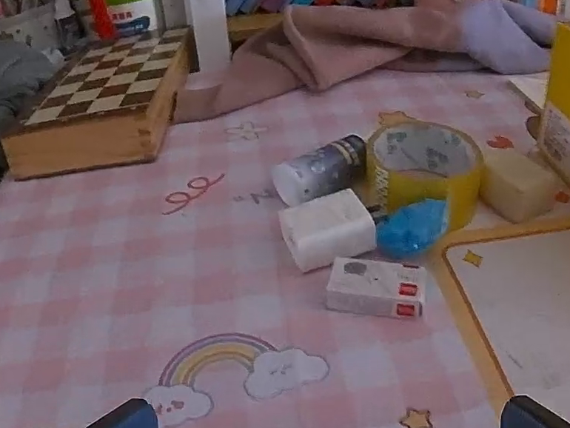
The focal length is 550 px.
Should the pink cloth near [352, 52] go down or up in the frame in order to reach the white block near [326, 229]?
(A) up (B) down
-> B
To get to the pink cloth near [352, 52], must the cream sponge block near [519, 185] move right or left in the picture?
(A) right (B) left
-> B
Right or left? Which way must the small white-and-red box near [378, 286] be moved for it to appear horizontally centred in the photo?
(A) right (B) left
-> B
